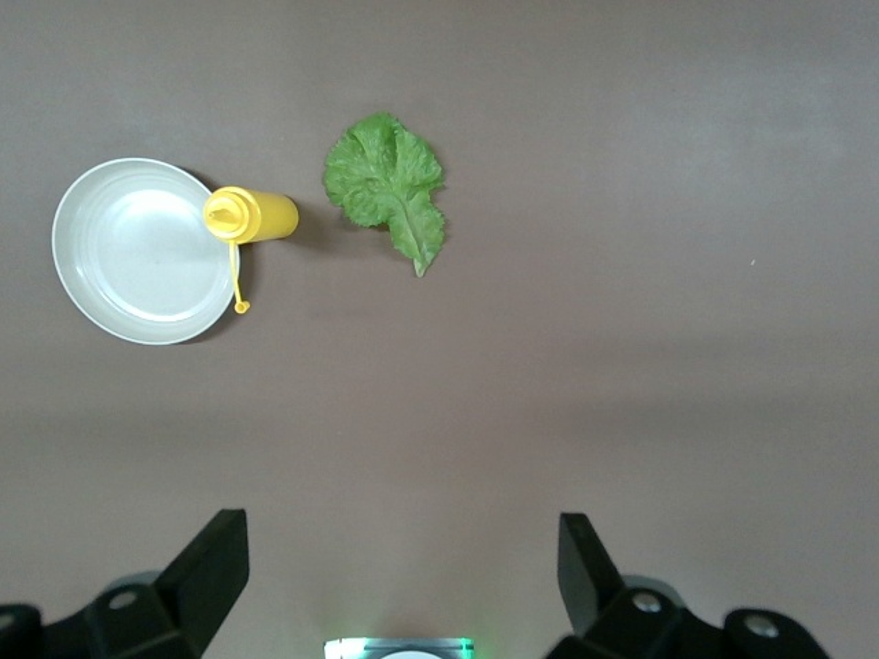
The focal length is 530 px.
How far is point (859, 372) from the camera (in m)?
0.619
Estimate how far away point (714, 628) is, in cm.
10.4
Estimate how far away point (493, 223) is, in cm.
58.7
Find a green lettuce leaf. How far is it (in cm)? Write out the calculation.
Position in the image: (382, 172)
Endpoints: (339, 141), (442, 225)
Span in pixels = sqrt((442 - 339)^2 + (225 - 141)^2) = 133 px
Real span ≈ 14.1 cm
Distance = focal length * real span / span in pixels = 530 * 14.1 / 133 = 56.2 cm
